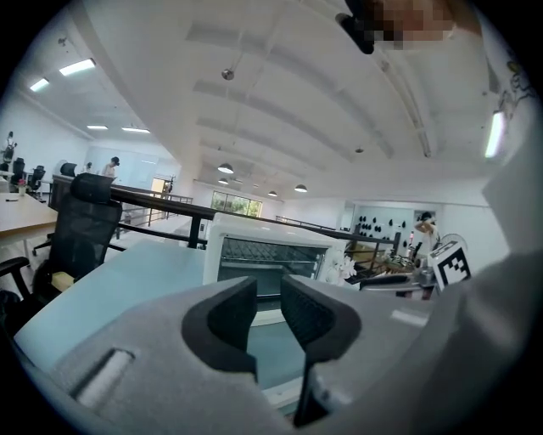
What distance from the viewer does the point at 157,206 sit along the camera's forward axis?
0.642 metres

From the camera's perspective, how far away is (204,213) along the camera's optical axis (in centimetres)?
75.4

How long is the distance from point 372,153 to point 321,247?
4.664 metres

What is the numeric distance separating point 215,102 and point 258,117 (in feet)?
3.984

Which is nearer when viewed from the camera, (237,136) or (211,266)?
(211,266)

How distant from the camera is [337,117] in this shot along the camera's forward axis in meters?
2.518

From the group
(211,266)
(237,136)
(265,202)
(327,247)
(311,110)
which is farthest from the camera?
(265,202)

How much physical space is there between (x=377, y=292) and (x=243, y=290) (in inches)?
8.86

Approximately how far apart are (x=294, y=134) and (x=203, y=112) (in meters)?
2.786

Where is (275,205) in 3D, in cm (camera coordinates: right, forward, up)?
(22.1, 631.5, 45.2)

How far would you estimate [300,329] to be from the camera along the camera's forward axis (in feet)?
0.250

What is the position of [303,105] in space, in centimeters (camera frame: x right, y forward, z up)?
(77.5, 246.6, 259.3)

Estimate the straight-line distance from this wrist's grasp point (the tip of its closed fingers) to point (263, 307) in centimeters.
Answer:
32.7

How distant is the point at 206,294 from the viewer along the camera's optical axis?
6.9 centimetres

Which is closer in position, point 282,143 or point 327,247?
point 327,247

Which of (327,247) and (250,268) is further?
(250,268)

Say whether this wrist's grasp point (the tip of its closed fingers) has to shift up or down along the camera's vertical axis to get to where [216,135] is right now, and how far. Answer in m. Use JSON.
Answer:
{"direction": "up", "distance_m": 2.764}

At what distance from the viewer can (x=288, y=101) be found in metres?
2.435

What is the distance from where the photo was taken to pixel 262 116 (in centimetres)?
302.1

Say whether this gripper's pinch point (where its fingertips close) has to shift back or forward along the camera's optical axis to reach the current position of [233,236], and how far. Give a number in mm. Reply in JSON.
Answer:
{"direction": "forward", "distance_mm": 148}

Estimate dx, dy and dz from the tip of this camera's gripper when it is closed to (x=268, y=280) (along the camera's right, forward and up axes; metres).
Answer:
(-0.016, 0.317, -0.185)

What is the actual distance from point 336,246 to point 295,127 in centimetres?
381.2

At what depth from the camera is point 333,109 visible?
90.88 inches

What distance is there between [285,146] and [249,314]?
15.697 feet

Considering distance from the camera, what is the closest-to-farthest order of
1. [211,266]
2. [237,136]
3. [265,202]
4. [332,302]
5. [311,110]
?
[332,302], [211,266], [311,110], [237,136], [265,202]

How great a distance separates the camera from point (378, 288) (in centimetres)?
15.7

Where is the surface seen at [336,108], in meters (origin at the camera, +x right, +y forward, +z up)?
(1.519, 2.266, 2.459)
